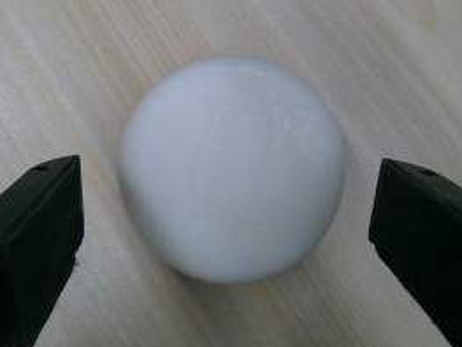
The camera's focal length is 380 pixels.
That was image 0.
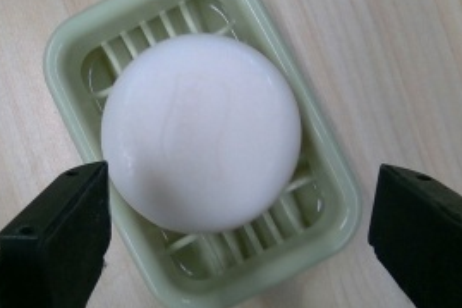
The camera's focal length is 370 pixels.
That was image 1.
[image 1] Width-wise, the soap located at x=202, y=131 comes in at 0.062 m.
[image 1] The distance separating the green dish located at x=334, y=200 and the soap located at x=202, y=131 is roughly 0.061 m.
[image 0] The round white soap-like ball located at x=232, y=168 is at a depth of 0.104 m.
